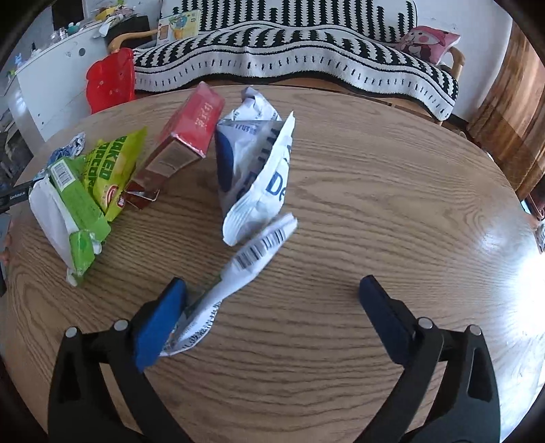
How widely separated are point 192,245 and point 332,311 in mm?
97

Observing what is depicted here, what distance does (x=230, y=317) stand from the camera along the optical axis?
10.8cm

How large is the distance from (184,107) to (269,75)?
28.44 inches

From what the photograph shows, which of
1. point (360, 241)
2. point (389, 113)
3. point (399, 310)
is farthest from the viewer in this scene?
point (389, 113)

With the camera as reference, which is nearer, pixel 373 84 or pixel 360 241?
pixel 360 241

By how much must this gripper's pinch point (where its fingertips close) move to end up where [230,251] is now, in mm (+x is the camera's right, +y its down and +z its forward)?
(-28, -19, 0)

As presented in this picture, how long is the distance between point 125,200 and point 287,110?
19.6cm

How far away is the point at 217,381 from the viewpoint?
87 millimetres

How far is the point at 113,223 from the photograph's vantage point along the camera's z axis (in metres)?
0.140

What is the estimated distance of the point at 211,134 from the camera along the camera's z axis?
4.22 inches

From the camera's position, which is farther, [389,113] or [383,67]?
[383,67]

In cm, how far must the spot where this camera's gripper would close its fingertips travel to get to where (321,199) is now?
6.7

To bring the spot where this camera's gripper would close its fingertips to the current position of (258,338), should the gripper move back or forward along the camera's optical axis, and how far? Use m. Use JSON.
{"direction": "back", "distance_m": 0.028}

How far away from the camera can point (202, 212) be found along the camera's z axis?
0.477 feet

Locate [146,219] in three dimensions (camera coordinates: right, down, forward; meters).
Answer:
(-0.099, -0.003, 0.142)

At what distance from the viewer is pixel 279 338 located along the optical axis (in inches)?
4.00

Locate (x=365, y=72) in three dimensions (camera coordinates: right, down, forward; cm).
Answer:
(33.3, -55.0, 55.5)

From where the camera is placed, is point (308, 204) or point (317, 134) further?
point (317, 134)

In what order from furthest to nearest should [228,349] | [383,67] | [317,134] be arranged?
[383,67] > [317,134] > [228,349]

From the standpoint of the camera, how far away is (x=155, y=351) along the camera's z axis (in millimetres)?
64

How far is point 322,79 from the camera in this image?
0.621m

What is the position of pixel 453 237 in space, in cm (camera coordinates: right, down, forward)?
(15.6, 1.2, 13.2)

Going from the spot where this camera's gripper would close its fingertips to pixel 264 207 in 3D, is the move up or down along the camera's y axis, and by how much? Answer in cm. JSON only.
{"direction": "up", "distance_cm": 4.6}

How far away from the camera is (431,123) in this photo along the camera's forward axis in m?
0.236

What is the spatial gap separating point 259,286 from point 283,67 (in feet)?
2.545

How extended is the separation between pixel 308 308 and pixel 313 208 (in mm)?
69

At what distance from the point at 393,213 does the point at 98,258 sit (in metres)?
0.238
